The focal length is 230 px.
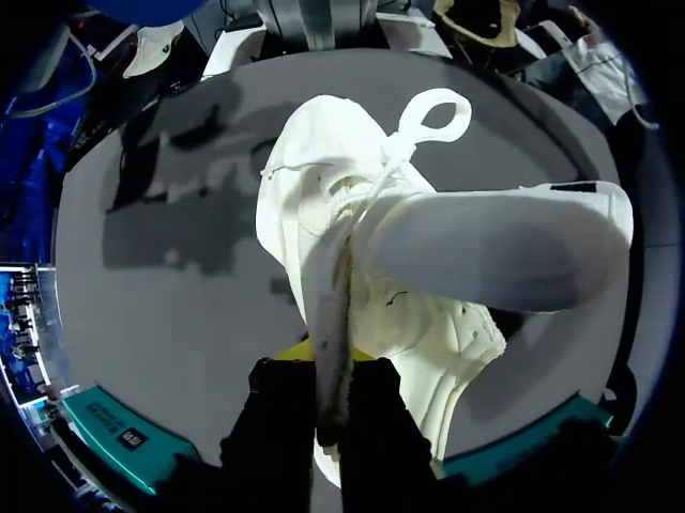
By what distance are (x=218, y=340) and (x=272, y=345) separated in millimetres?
69

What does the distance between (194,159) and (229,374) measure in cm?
27.6

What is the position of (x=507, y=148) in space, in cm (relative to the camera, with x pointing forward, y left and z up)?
(21.1, -23.0, 14.4)

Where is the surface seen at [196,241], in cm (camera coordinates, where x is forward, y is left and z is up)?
(23.2, 16.4, 1.8)

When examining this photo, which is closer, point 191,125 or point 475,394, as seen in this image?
point 475,394

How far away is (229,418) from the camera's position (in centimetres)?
22.4

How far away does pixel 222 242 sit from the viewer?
0.23 metres

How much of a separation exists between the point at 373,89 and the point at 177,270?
0.33 meters

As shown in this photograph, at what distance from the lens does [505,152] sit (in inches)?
8.32

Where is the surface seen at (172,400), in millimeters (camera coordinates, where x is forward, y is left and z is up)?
(230, 254, -226)

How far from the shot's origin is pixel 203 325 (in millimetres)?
229

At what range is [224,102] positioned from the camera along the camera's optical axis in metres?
0.24

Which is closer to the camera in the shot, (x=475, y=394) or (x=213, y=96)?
(x=475, y=394)

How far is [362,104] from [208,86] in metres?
0.25

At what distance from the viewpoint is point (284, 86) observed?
23.2 centimetres

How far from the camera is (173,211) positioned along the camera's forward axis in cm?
23.6

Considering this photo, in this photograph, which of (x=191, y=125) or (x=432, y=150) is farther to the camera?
(x=191, y=125)

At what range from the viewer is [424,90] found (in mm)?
220

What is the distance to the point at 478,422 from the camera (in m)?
0.20

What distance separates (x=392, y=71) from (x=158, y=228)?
1.251ft

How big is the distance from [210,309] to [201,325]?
27mm
